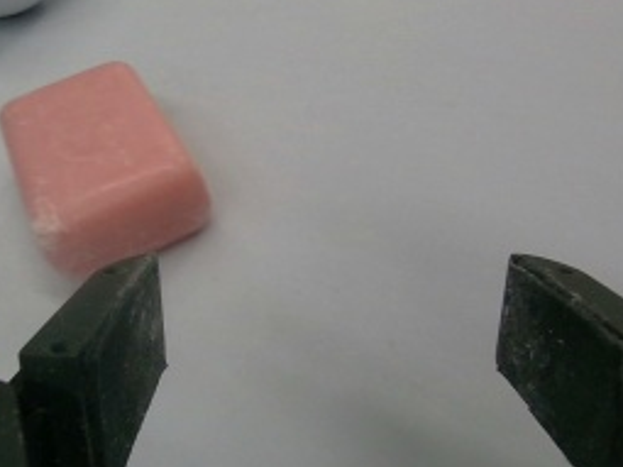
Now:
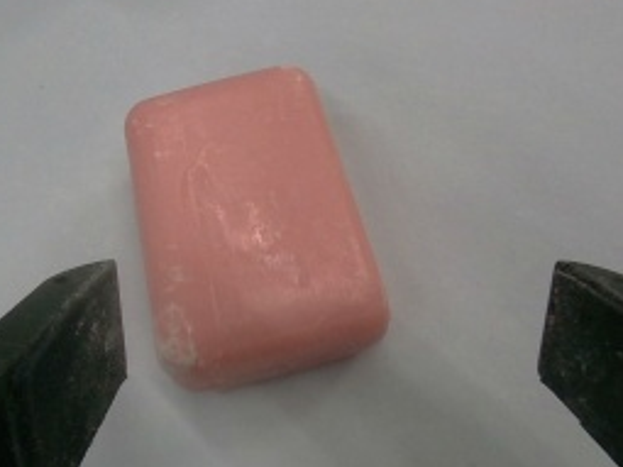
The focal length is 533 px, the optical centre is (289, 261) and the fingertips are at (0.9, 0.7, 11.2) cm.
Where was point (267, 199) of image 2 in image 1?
[105, 130]
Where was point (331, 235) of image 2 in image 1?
[152, 138]
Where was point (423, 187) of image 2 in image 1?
[235, 131]
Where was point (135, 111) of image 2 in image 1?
[5, 106]
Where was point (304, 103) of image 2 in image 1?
[128, 78]
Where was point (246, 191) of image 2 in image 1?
[89, 129]
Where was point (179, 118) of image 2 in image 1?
[37, 101]
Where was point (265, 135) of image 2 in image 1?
[100, 98]
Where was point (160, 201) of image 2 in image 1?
[26, 148]
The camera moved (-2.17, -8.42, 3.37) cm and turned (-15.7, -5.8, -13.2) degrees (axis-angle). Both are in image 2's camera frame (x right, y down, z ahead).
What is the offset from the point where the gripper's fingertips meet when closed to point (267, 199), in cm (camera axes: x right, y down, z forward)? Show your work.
In image 1: (105, 130)
Lens distortion: small
Corrected for the turn = (105, 130) rotated by (15.7, 5.8, 13.2) degrees = (200, -71)
Parallax in y = -71 − 199 = -270 px
Pixels from centre = -71 − 261 = -332 px
Depth = (focal length × move down − pixels from centre × move ahead) / parallax = (533 × (-8.42) − (-332) × 3.37) / (-270) = (-4487.86 − (-1118.84)) / (-270) = -3369.02 / (-270) = 12.5 cm
Right of the camera = (x − centre x) × depth / focal length = (267 − 289) × 12.5 / 533 = -0.5 cm
Down from the camera = (y − centre y) × depth / focal length = (199 − 261) × 12.5 / 533 = -1.5 cm
From the fingertips = (right, down, depth) − fingertips = (-0.5, -1.5, 12.5) − (0.9, 0.7, 11.2) = (-1.4, -2.2, 1.3) cm
Between the fingers? no
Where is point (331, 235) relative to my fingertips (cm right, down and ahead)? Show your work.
In image 1: (152, 138)
Lens distortion: small
Corrected for the turn = (152, 138) rotated by (15.7, 5.8, 13.2) degrees = (248, -51)
Parallax in y = -51 − 235 = -286 px
Pixels from centre = -51 − 261 = -312 px
Depth = (focal length × move down − pixels from centre × move ahead) / parallax = (533 × (-8.42) − (-312) × 3.37) / (-286) = (-4487.86 − (-1051.44)) / (-286) = -3436.42 / (-286) = 12.0 cm
Right of the camera = (x − centre x) × depth / focal length = (331 − 289) × 12.0 / 533 = 0.9 cm
Down from the camera = (y − centre y) × depth / focal length = (235 − 261) × 12.0 / 533 = -0.6 cm
From the fingertips = (right, down, depth) − fingertips = (0.9, -0.6, 12.0) − (0.9, 0.7, 11.2) = (0.0, -1.3, 0.8) cm
Between the fingers? maybe
